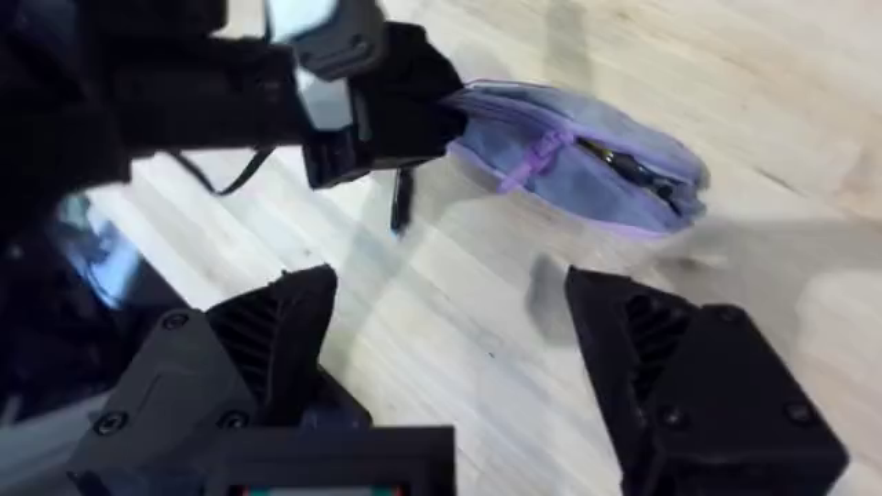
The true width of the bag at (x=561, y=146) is 7.9 centimetres.
